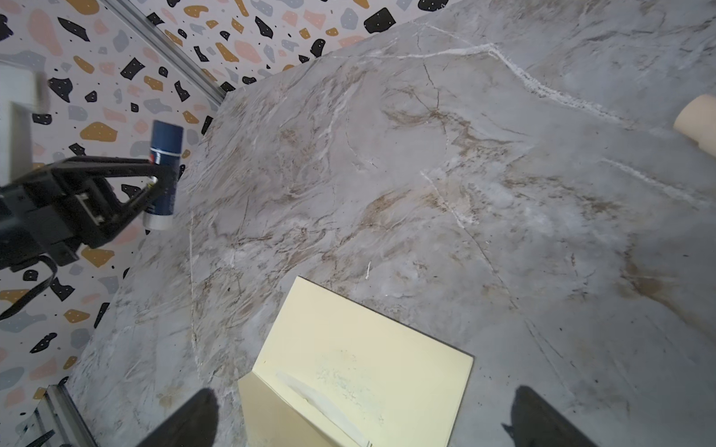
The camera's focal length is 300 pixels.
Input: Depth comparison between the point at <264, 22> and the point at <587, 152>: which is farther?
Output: The point at <264, 22>.
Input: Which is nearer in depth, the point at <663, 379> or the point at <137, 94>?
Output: The point at <663, 379>.
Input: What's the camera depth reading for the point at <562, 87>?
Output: 286 millimetres.
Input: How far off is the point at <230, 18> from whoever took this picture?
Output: 639 millimetres.
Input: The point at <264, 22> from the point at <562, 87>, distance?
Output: 571 millimetres.
